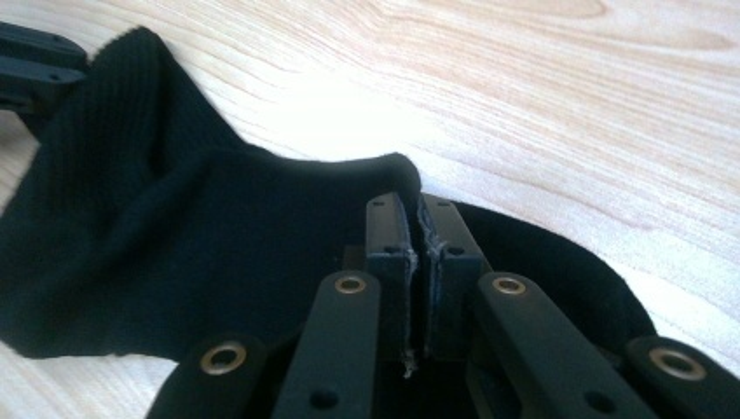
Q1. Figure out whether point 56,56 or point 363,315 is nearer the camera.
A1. point 363,315

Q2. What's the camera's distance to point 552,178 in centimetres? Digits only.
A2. 14.7

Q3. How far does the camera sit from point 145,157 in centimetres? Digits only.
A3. 15.7

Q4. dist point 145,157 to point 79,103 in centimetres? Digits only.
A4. 3.0

